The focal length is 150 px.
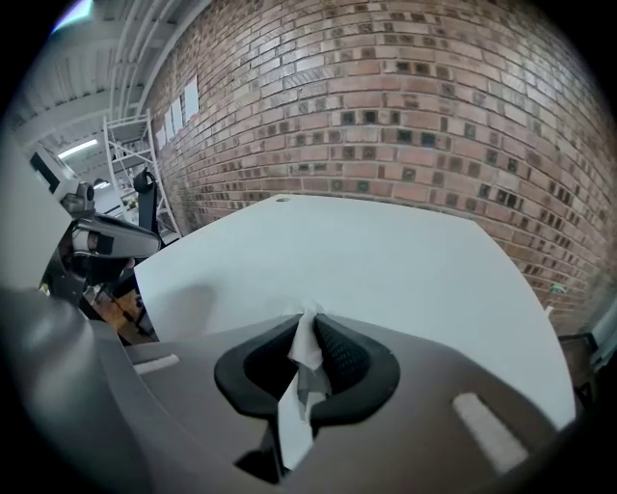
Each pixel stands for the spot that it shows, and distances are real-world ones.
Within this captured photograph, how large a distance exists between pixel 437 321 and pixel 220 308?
0.247 m

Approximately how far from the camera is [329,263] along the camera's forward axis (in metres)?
0.213

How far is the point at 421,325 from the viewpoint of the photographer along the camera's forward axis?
4.57 inches

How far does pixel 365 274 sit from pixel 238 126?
2.800 feet

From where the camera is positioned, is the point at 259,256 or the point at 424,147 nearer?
the point at 259,256

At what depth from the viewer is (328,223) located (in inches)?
13.34

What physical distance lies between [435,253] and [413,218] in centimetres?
17.1

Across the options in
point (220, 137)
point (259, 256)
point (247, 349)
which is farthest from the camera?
point (220, 137)

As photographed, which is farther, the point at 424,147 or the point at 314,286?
the point at 424,147

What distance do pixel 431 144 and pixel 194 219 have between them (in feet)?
6.034

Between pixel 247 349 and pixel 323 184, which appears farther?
pixel 323 184

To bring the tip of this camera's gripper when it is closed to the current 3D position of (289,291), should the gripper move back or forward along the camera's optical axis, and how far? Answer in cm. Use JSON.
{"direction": "forward", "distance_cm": 6.4}

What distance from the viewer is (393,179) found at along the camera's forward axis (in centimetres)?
43.3

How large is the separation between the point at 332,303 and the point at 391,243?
0.568ft

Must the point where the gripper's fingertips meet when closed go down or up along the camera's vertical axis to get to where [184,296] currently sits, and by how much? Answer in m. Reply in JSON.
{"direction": "down", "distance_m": 0.023}

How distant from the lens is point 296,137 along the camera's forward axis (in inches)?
19.68

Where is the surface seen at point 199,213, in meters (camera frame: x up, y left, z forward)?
(0.275, 1.042, 1.154)

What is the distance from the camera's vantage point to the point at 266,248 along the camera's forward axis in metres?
0.257

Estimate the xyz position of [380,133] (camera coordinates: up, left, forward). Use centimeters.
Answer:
(35.5, -22.7, 37.8)

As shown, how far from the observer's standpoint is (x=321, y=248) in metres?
0.250

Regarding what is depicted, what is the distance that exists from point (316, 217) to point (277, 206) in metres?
0.175

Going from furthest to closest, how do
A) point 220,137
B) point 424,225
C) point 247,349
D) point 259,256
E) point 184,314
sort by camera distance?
point 220,137
point 424,225
point 259,256
point 184,314
point 247,349

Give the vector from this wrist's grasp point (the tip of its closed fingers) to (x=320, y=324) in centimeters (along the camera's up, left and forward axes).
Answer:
(0.0, -1.4, -2.0)

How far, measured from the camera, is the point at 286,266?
0.694 feet

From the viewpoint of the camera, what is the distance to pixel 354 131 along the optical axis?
409 mm

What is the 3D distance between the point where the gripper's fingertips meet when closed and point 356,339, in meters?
0.054

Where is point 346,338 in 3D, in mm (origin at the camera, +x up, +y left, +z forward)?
(-48, -18, 64)
